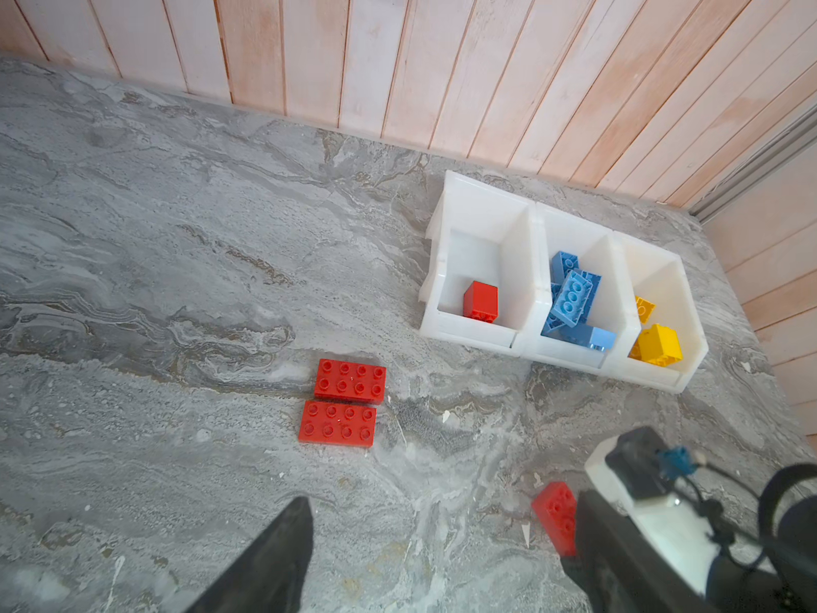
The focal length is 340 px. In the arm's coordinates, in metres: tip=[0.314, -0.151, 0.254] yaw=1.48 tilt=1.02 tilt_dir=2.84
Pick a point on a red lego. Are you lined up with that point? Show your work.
Red lego: at (333, 424)
Spot straight below the gripper: (349, 523)
Offset right in the picture: about -0.025 m
Offset up in the picture: about 0.071 m
Picture right, in the arm's axes = (cos(yaw), sin(yaw)) = (cos(1.48), sin(1.48)) = (0.091, 0.996)
Picture up, in the arm's axes = (-sin(yaw), cos(yaw)) = (-0.996, 0.091)
Move = offset right * picture right + offset up * picture up = -0.025 * (0.091, 0.996) + 0.071 * (-0.996, 0.091) = (-0.073, -0.018) m
Target = tip + move = (0.314, -0.151) + (-0.073, -0.018) = (0.241, -0.169) m
Distance to move = sqrt((-0.073)^2 + (-0.018)^2) = 0.075 m
Lined up (within 0.02 m)? 0.075 >= 0.02, so no
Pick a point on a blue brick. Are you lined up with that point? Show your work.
Blue brick: at (592, 277)
Spot straight below the gripper: (349, 523)
Offset right in the picture: about 0.271 m
Offset up in the picture: about 0.260 m
Picture right, in the arm's axes = (cos(yaw), sin(yaw)) = (cos(1.48), sin(1.48)) = (0.091, 0.996)
Picture up, in the arm's axes = (-sin(yaw), cos(yaw)) = (-0.996, 0.091)
Move = offset right * picture right + offset up * picture up = 0.271 * (0.091, 0.996) + 0.260 * (-0.996, 0.091) = (-0.234, 0.294) m
Target = tip + move = (0.314, -0.151) + (-0.234, 0.294) = (0.080, 0.143) m
Distance to move = sqrt((-0.234)^2 + 0.294^2) = 0.376 m
Lined up (within 0.02 m)? 0.376 >= 0.02, so no
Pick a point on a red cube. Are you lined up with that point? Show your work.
Red cube: at (483, 295)
Spot straight below the gripper: (349, 523)
Offset right in the picture: about 0.121 m
Offset up in the picture: about 0.217 m
Picture right, in the arm's axes = (cos(yaw), sin(yaw)) = (cos(1.48), sin(1.48)) = (0.091, 0.996)
Picture up, in the arm's axes = (-sin(yaw), cos(yaw)) = (-0.996, 0.091)
Move = offset right * picture right + offset up * picture up = 0.121 * (0.091, 0.996) + 0.217 * (-0.996, 0.091) = (-0.205, 0.140) m
Target = tip + move = (0.314, -0.151) + (-0.205, 0.140) = (0.109, -0.011) m
Distance to move = sqrt((-0.205)^2 + 0.140^2) = 0.248 m
Lined up (within 0.02 m)? 0.248 >= 0.02, so no
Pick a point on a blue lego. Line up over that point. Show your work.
Blue lego: at (568, 305)
Spot straight below the gripper: (349, 523)
Offset right in the picture: about 0.221 m
Offset up in the picture: about 0.210 m
Picture right, in the arm's axes = (cos(yaw), sin(yaw)) = (cos(1.48), sin(1.48)) = (0.091, 0.996)
Picture up, in the arm's axes = (-sin(yaw), cos(yaw)) = (-0.996, 0.091)
Move = offset right * picture right + offset up * picture up = 0.221 * (0.091, 0.996) + 0.210 * (-0.996, 0.091) = (-0.189, 0.239) m
Target = tip + move = (0.314, -0.151) + (-0.189, 0.239) = (0.125, 0.088) m
Distance to move = sqrt((-0.189)^2 + 0.239^2) = 0.305 m
Lined up before the move (within 0.02 m)? 0.305 >= 0.02, so no
